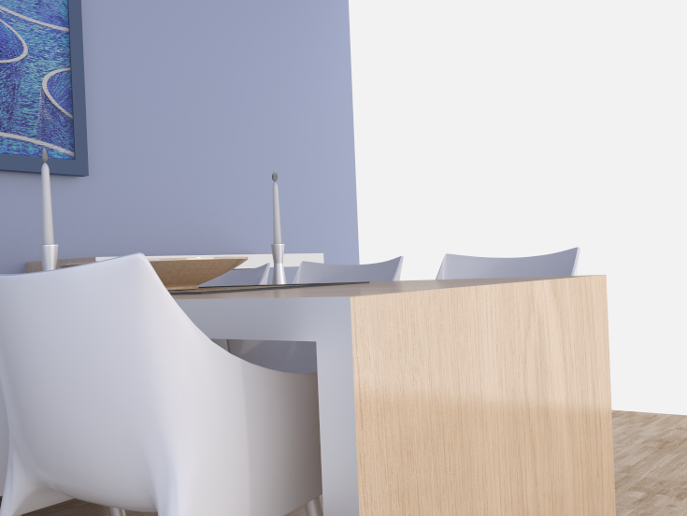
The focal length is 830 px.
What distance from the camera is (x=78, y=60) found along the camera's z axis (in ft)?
11.5

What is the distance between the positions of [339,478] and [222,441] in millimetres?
180

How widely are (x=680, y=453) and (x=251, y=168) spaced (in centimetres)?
249

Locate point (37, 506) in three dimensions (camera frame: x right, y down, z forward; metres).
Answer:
(-0.52, 0.43, 1.44)

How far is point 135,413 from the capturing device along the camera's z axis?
1.16 metres

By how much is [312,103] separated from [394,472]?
3.72 m

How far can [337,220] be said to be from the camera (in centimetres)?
491

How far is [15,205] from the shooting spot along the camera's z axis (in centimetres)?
333

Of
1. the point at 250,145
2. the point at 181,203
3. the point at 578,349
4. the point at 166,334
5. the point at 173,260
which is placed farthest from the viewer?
the point at 250,145

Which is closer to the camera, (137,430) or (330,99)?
(137,430)

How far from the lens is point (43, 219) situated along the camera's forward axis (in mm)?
1909

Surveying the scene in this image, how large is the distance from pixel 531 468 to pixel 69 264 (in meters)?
1.22

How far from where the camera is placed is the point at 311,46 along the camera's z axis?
189 inches

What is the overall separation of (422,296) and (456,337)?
13 centimetres

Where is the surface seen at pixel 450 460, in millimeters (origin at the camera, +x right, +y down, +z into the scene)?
(183, 345, 1403)

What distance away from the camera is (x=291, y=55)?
15.3 ft

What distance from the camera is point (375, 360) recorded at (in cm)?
125

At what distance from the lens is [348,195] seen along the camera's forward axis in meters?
5.00

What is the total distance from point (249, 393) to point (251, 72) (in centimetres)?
338

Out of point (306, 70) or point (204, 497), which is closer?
point (204, 497)

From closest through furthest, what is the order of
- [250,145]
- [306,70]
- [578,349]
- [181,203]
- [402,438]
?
[402,438] < [578,349] < [181,203] < [250,145] < [306,70]

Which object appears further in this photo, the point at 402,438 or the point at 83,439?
the point at 402,438

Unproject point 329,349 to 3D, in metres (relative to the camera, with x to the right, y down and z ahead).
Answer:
(-0.02, 0.14, 1.23)
